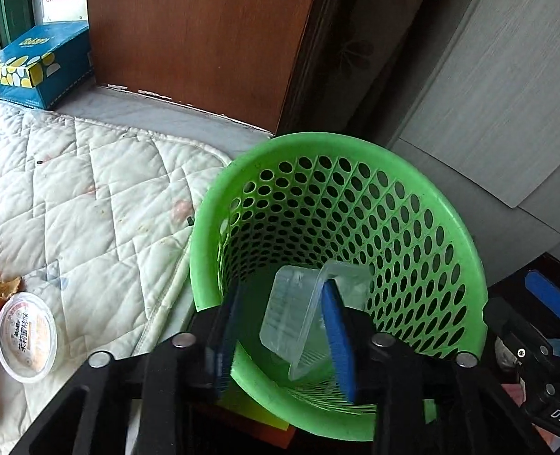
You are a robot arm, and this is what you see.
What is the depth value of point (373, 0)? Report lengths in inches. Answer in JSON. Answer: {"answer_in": 15.1}
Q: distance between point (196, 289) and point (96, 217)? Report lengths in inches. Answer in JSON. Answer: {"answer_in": 5.7}
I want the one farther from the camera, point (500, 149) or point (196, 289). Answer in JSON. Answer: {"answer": "point (500, 149)"}
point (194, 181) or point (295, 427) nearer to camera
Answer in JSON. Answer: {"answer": "point (194, 181)"}
